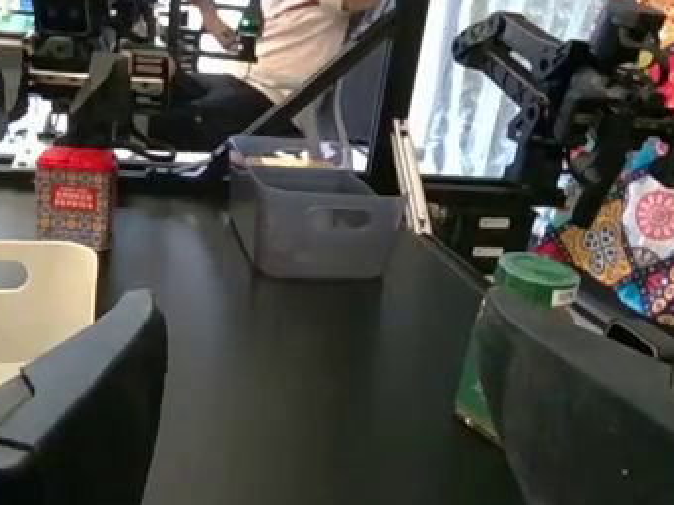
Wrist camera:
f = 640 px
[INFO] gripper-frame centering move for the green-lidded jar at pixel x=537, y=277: Right by 14.4 cm and down by 10.0 cm
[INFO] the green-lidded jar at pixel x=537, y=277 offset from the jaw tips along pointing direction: 22.7 cm
